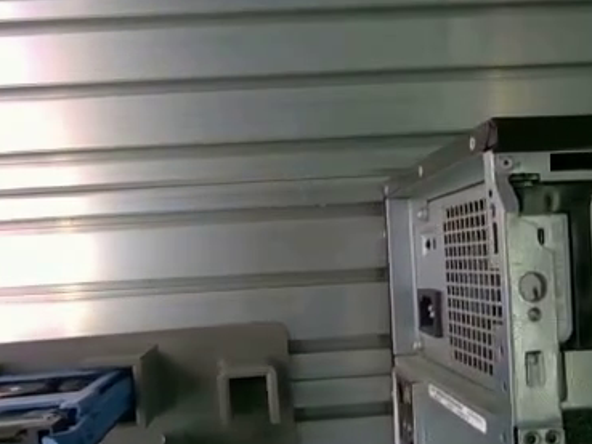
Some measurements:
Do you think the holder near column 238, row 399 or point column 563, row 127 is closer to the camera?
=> point column 563, row 127
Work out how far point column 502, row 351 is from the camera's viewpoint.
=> roughly 214 mm
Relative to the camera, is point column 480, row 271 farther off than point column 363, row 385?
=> no
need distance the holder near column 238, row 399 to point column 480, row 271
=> roughly 149 mm
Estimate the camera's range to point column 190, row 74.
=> roughly 380 mm
